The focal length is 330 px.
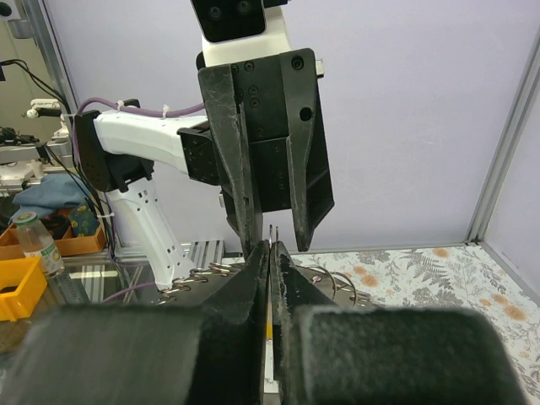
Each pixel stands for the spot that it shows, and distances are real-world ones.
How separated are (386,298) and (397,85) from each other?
47.9 cm

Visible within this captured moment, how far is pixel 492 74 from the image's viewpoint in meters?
0.734

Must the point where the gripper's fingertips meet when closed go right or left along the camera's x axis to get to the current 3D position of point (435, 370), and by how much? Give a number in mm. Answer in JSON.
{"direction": "right", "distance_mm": 16}

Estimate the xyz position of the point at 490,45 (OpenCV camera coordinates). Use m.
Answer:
(0.470, -0.346, 0.704)

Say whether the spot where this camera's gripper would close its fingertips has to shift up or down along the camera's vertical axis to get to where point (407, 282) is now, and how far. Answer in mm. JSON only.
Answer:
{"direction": "down", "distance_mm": 162}

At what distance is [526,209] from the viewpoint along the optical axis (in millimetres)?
783

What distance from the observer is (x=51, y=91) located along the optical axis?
684 mm

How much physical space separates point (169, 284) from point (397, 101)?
24.73 inches

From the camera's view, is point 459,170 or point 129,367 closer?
point 129,367

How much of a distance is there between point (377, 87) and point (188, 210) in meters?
0.558

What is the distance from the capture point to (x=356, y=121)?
2.549 ft

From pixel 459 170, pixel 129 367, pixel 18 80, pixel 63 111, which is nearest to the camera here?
pixel 129 367

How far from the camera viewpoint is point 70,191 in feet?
3.291

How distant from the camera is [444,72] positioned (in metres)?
0.728

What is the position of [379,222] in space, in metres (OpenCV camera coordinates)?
(0.298, 0.045, 0.927)

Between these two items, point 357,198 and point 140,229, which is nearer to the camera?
point 140,229

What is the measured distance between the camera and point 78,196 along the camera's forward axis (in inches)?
39.08

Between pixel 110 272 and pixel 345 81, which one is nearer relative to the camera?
pixel 345 81

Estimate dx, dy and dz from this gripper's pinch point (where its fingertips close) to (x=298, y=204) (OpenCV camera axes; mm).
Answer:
(14, -19, 20)

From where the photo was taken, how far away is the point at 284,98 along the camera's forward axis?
20.5 cm

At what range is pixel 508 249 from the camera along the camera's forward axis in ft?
2.787

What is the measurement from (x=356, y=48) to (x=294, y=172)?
62.8 cm

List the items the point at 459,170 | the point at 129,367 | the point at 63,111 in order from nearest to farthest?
1. the point at 129,367
2. the point at 63,111
3. the point at 459,170

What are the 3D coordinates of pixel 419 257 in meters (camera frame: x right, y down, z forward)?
(0.383, 0.134, 0.859)

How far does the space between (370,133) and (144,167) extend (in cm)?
52.9

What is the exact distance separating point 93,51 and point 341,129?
559mm

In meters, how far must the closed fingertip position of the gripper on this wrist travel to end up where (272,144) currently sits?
0.089
